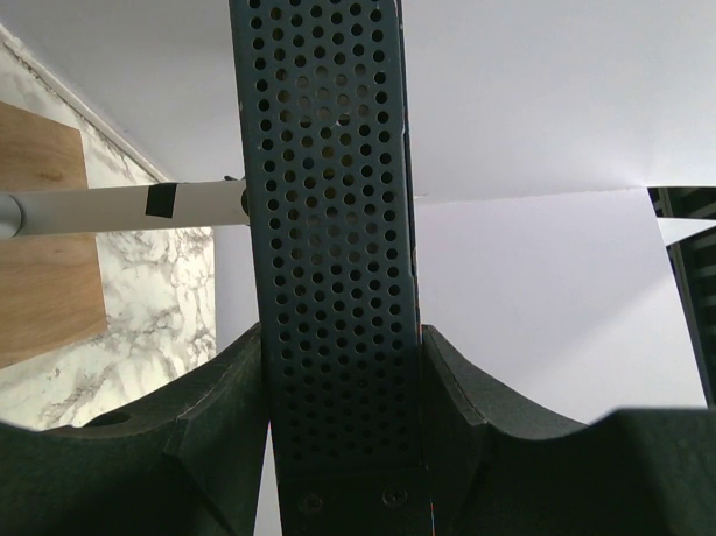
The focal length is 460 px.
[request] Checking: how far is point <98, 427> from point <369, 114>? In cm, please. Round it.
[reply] 9
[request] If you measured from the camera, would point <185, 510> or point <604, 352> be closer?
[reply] point <185, 510>
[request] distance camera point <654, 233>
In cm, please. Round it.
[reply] 94
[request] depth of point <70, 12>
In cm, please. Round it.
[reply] 42
